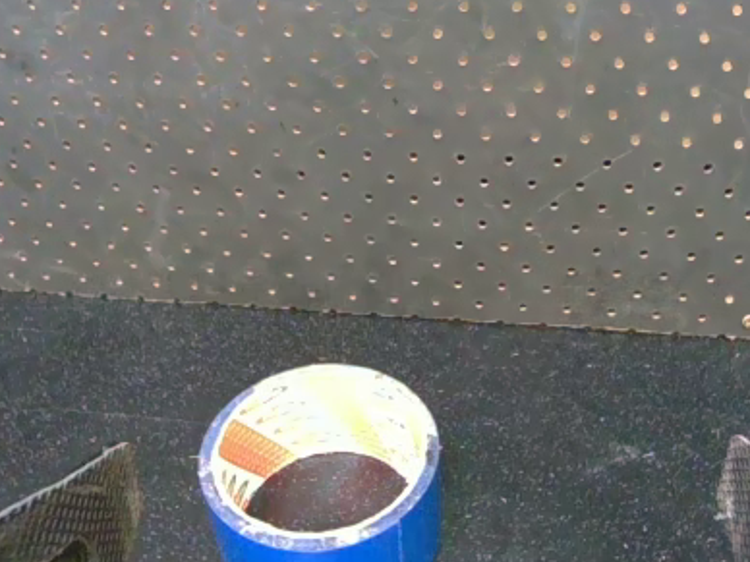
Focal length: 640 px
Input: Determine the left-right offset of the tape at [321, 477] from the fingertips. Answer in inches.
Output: 2.0 in to the left
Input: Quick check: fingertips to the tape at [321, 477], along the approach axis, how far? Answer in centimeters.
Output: About 13.0 cm
